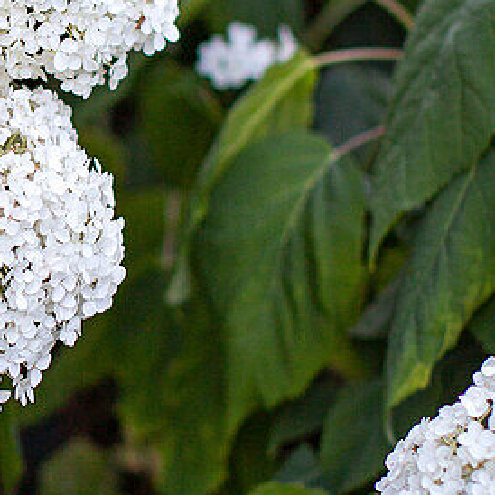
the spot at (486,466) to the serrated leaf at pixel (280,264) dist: 0.29m
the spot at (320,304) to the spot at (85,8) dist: 0.33m
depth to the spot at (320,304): 1.23m
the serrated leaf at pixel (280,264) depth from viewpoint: 1.23m
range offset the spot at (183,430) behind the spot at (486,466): 0.38m
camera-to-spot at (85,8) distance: 0.99m
